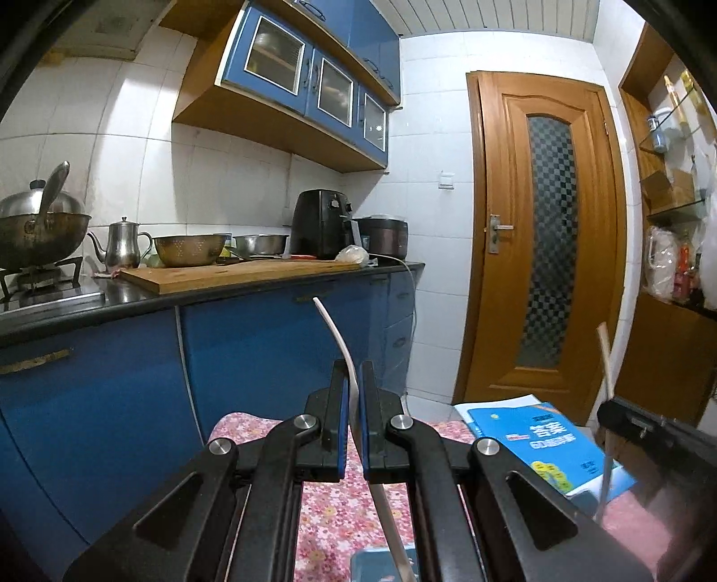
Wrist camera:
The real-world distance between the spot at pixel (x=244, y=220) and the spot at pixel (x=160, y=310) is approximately 77.4 cm.
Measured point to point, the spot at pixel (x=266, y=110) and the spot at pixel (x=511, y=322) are 132.7 cm apart.
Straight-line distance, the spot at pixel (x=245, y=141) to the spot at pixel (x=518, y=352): 156.7 cm.
